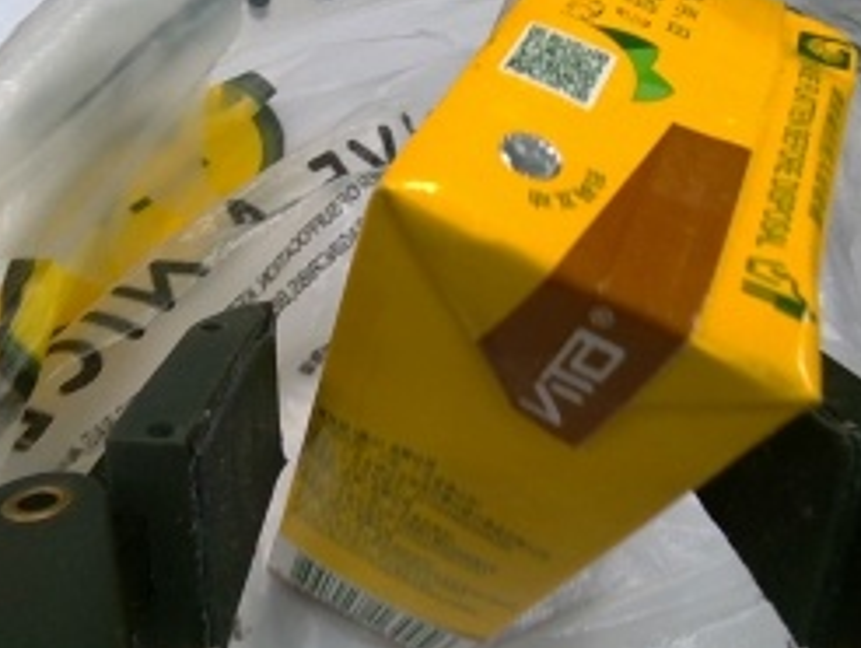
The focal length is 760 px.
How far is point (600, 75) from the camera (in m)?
0.076
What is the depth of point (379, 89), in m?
0.221
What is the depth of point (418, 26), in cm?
24.5
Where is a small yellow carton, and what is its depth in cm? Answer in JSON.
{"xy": [572, 352], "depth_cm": 6.7}
